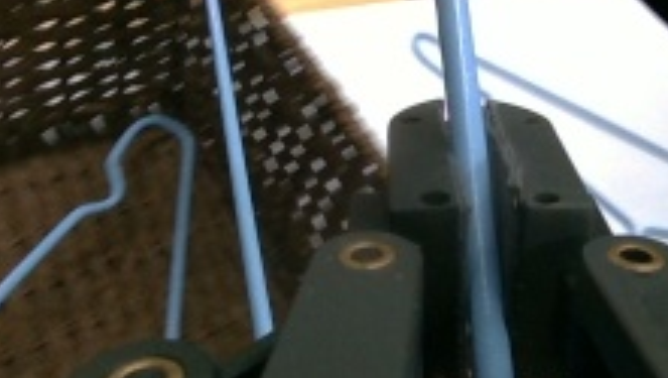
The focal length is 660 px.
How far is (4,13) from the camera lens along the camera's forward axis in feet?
0.964

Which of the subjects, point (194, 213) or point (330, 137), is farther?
point (194, 213)

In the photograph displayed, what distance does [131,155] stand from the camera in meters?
0.353

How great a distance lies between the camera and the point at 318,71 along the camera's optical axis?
0.254 metres

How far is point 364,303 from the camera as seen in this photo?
0.233 feet

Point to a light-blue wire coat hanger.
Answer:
(470, 161)

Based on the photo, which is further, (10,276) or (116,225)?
(116,225)

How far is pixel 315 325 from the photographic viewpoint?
0.223 feet

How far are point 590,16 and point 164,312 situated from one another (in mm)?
507

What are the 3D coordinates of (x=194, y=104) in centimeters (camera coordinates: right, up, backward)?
(-7.0, 4.3, -35.5)

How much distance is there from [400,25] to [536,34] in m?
0.137

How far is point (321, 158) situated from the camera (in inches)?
10.40

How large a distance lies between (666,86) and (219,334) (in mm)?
481

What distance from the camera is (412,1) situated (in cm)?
53.8

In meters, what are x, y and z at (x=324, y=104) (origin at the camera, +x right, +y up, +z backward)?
(-0.002, 0.032, -0.251)

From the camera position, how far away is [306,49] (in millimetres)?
259

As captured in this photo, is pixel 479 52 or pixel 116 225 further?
pixel 479 52

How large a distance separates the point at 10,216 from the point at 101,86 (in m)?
0.077
